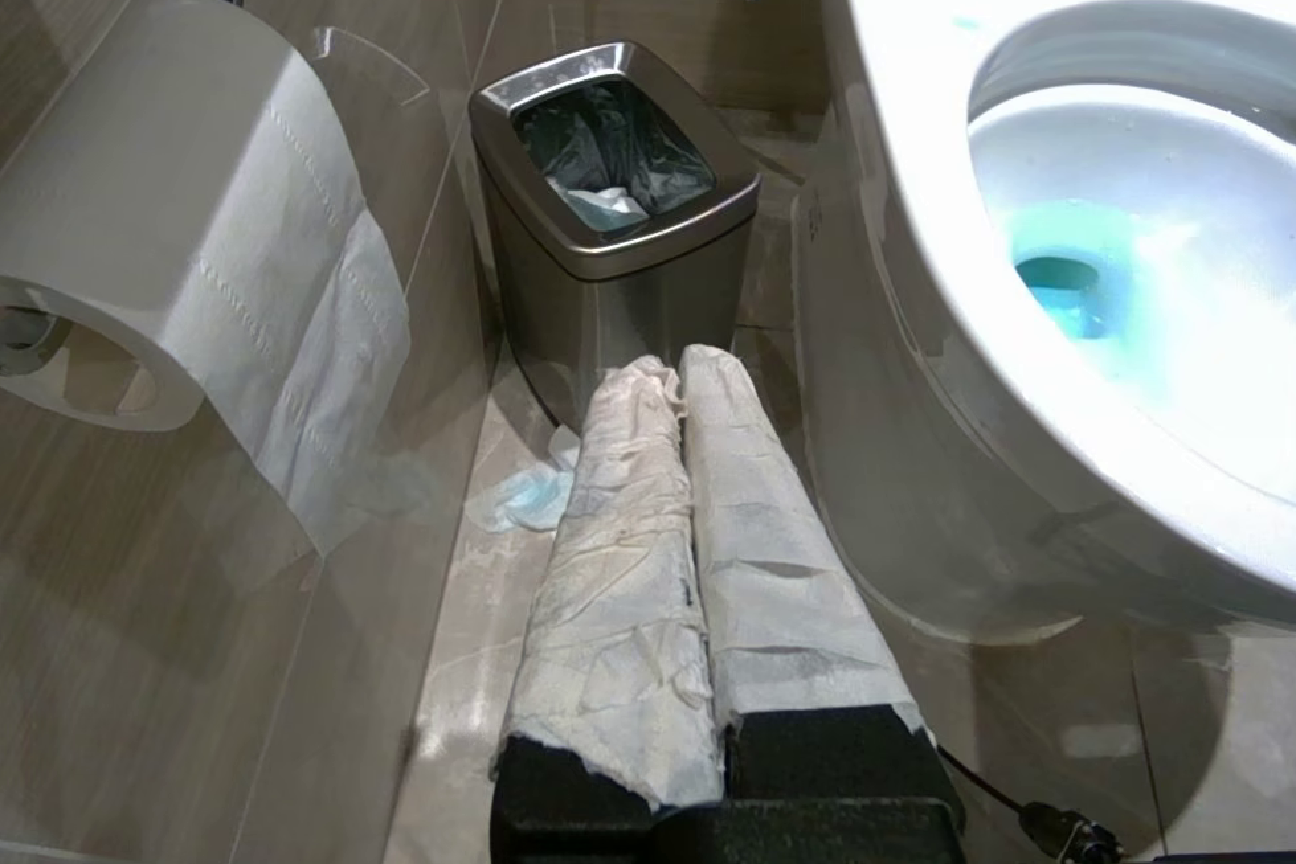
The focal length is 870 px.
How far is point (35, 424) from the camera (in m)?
0.282
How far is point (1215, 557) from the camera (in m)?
0.352
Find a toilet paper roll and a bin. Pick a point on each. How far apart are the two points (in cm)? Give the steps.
Toilet paper roll: at (174, 226), depth ≈ 20.5 cm
Bin: at (621, 286), depth ≈ 65.2 cm
Difference across the image ≈ 13.5 cm
Depth difference = 65.2 − 20.5 = 44.7 cm
Distance = √(difference across the image² + depth difference²) = √(13.5² + 44.7²) = 46.7 cm
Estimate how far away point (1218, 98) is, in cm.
59.0
